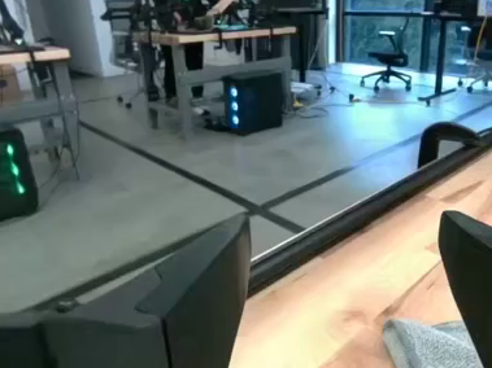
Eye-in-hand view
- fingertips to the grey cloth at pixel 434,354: 220 mm
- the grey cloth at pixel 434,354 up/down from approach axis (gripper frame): 165 mm down
